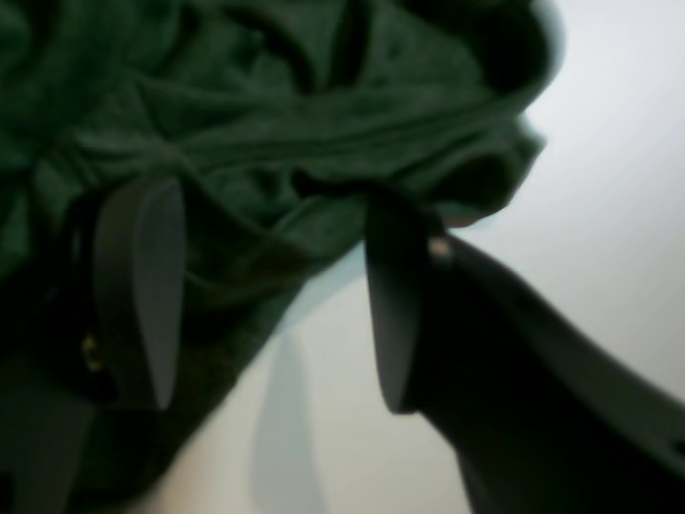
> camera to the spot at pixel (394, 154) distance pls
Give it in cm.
15.1 cm
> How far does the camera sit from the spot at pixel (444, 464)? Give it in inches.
6.8 in
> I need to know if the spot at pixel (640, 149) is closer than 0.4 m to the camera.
yes
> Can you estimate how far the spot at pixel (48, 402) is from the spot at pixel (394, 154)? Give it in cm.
10.9 cm
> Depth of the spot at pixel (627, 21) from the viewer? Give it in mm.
195 mm
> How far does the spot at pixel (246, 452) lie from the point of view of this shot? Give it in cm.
15.7 cm
